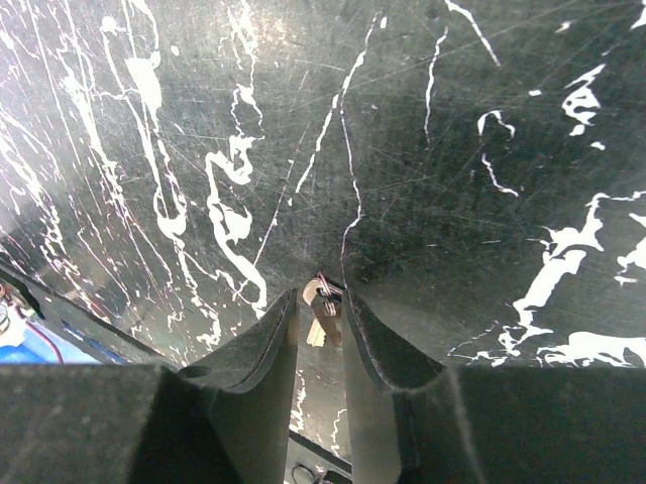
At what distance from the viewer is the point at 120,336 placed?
0.400 meters

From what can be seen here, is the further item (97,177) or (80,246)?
(80,246)

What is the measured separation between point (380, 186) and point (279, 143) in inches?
1.42

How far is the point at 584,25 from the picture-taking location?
7.3 cm

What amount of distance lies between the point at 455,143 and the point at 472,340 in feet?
0.247

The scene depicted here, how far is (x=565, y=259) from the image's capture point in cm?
10.4

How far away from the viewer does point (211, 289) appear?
21.8 centimetres

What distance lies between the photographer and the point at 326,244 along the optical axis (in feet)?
0.482

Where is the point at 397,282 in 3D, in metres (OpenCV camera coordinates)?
(0.026, 0.013, 0.141)

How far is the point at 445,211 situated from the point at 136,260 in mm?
201

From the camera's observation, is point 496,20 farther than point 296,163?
No

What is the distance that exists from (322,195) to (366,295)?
1.80 inches

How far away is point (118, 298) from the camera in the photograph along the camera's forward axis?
12.21 inches

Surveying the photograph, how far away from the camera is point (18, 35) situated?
0.526 feet

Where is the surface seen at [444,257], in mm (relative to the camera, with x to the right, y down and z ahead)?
(38, 4, 123)

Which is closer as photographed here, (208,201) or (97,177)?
(208,201)

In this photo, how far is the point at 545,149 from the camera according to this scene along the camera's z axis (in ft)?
0.293
